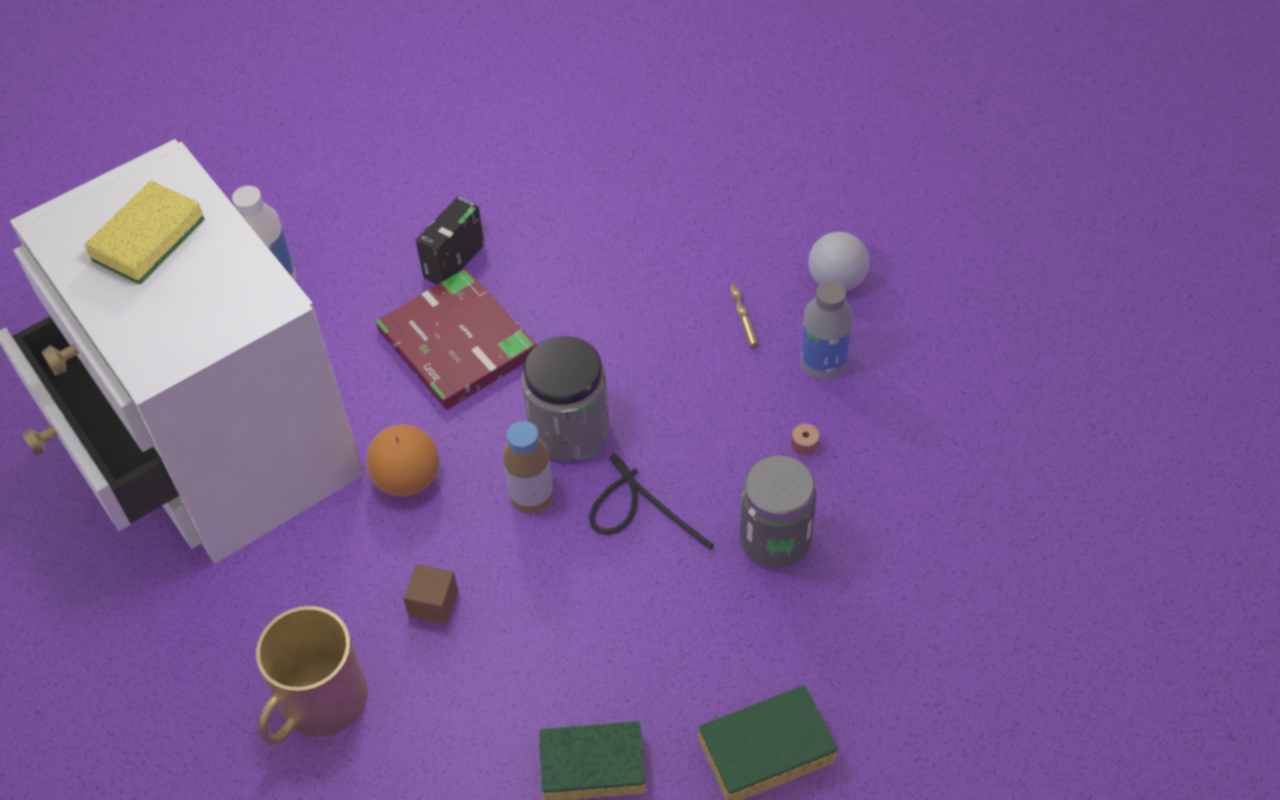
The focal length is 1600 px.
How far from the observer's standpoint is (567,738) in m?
1.456

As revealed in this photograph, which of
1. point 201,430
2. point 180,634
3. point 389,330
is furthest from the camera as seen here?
point 389,330

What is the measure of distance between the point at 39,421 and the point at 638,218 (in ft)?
2.298

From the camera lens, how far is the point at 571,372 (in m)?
1.588

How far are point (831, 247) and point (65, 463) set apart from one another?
84.9cm

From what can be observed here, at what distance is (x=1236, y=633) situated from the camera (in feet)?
5.014

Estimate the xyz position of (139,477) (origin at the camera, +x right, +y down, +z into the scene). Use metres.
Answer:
(-0.464, 0.072, 1.479)

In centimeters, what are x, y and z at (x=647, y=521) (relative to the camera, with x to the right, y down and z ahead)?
(0.8, 12.3, 161.9)

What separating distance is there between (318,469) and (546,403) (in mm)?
241

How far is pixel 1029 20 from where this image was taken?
2.041m

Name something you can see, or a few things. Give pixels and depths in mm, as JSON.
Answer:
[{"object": "box", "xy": [456, 338], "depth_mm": 1738}, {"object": "bottle", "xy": [527, 469], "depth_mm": 1564}]

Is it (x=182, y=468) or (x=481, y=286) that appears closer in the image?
(x=182, y=468)

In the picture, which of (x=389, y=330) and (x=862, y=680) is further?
(x=389, y=330)

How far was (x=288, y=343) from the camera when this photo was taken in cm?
145.0

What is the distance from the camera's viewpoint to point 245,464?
152.8cm

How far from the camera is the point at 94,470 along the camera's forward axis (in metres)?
1.466

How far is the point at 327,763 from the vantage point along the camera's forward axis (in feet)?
4.843

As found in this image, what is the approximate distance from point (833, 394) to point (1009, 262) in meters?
0.278
